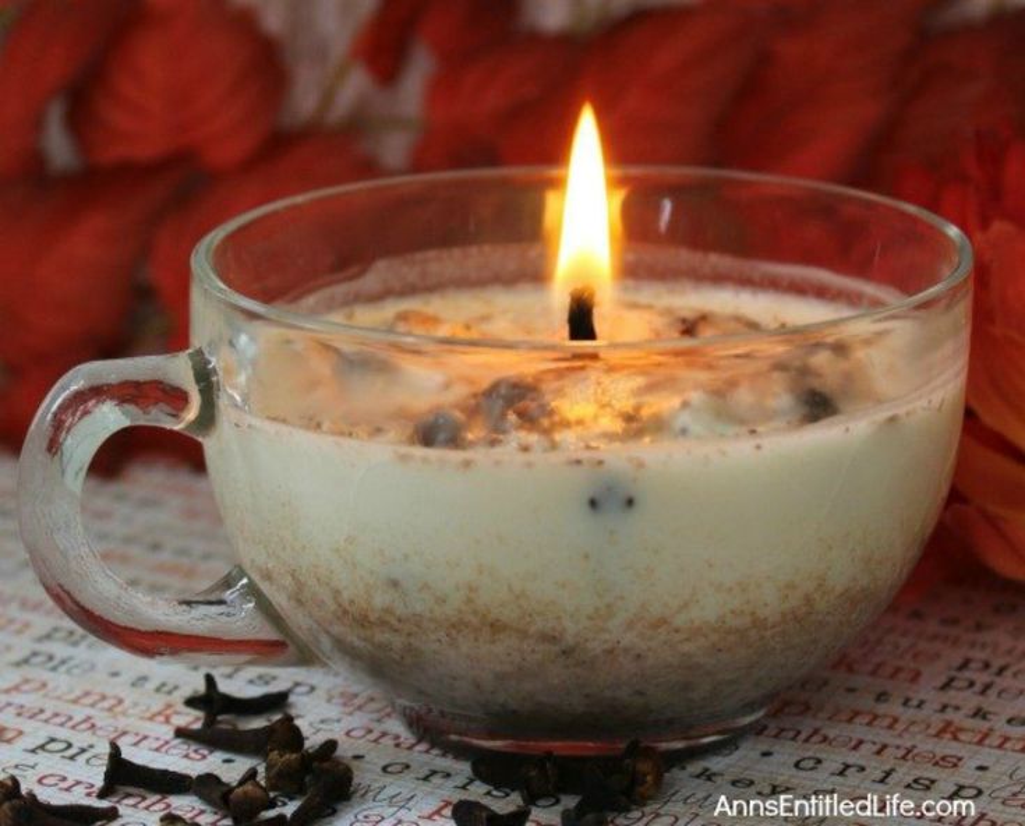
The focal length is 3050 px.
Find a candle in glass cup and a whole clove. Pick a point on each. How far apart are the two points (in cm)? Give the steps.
Candle in glass cup: at (587, 484), depth ~ 34.6 cm
Whole clove: at (250, 737), depth ~ 38.2 cm
Offset in the image plane ~ 5.3 cm
Depth offset = 38.2 - 34.6 = 3.6 cm
Distance = sqrt(offset in the image plane**2 + depth offset**2) = sqrt(5.3**2 + 3.6**2) = 6.4 cm
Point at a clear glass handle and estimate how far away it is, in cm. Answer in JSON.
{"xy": [69, 542], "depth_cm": 37.8}
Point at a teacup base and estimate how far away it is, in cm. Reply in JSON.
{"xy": [559, 742], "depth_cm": 37.6}
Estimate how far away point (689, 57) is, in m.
0.478
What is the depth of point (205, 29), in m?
0.501
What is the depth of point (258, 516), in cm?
37.0
